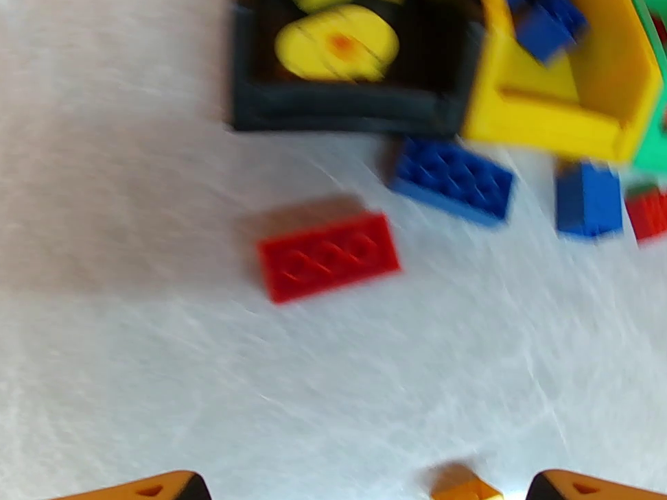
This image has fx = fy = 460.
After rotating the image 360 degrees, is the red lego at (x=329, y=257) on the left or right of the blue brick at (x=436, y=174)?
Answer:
Left
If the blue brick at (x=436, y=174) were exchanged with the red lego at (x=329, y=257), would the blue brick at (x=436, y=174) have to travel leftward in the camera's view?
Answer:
Yes
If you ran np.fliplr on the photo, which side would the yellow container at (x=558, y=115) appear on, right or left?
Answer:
Left
